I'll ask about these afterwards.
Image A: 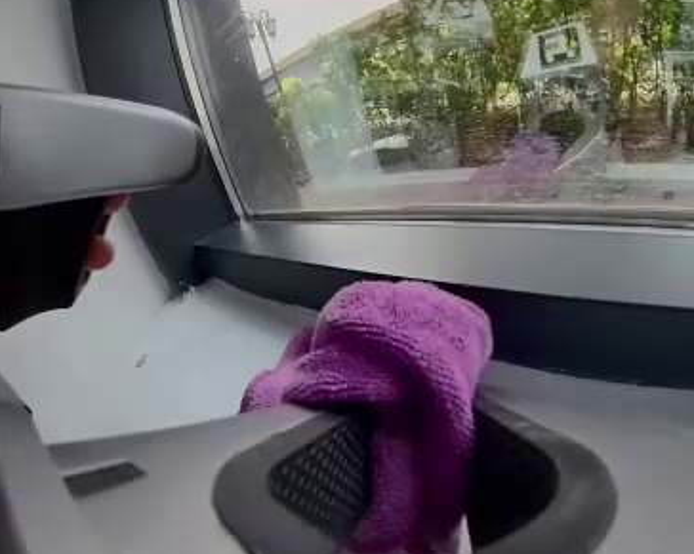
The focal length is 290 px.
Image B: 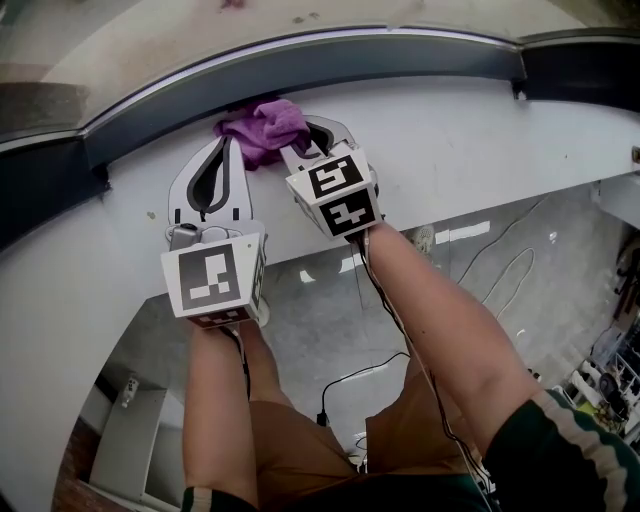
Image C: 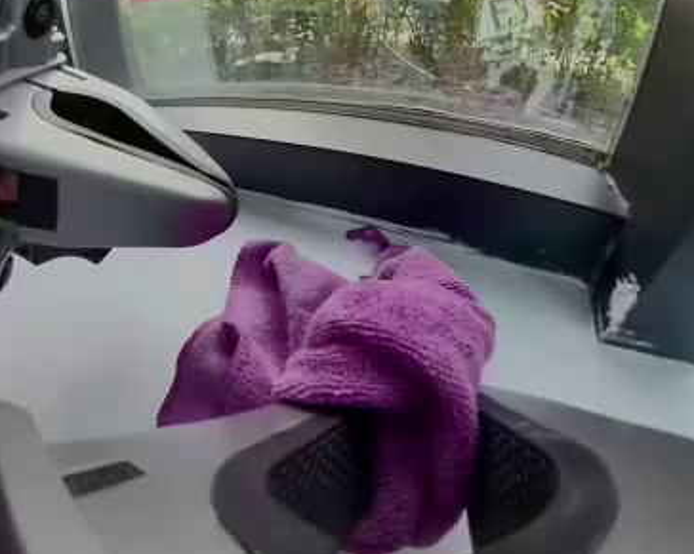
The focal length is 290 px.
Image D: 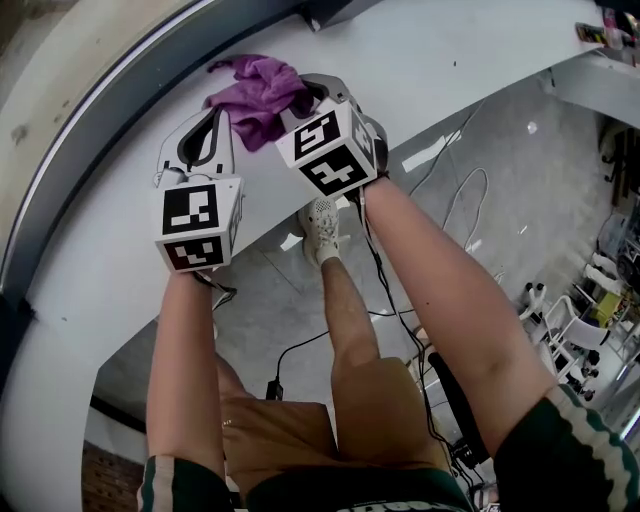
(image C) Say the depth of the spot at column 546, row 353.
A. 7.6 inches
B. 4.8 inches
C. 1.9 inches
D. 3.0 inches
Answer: B. 4.8 inches
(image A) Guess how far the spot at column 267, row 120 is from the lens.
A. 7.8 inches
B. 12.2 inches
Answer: B. 12.2 inches
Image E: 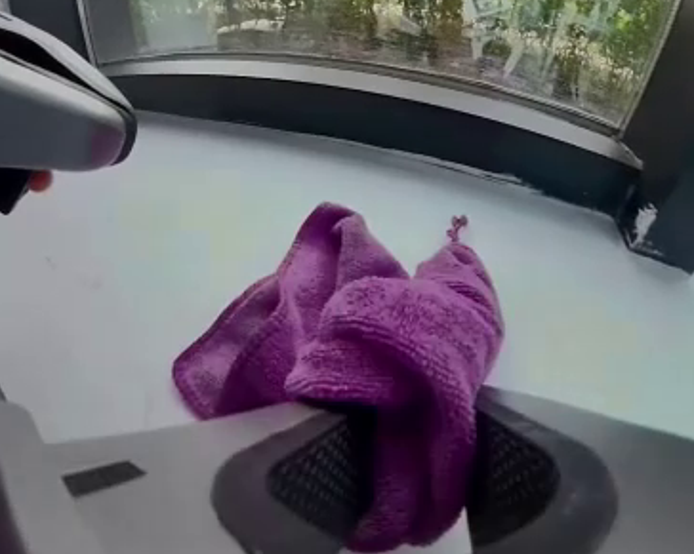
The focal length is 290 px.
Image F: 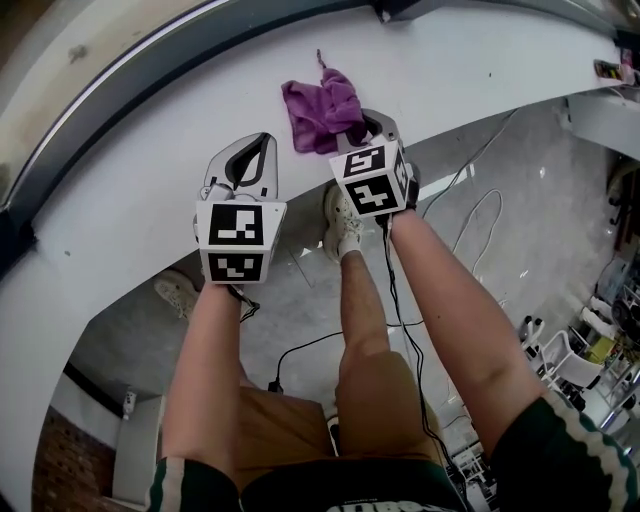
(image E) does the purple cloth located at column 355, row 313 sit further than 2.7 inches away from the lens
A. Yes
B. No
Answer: A. Yes
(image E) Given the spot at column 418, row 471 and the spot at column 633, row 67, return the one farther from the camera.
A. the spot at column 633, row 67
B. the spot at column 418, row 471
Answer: A. the spot at column 633, row 67
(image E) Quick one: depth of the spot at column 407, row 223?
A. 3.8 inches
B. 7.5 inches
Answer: B. 7.5 inches
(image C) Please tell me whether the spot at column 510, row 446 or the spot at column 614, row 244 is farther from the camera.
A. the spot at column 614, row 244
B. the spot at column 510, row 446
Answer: A. the spot at column 614, row 244
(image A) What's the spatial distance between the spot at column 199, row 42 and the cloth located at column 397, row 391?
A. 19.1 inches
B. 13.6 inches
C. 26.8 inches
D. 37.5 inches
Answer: A. 19.1 inches
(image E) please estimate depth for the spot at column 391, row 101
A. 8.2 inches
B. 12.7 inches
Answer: A. 8.2 inches
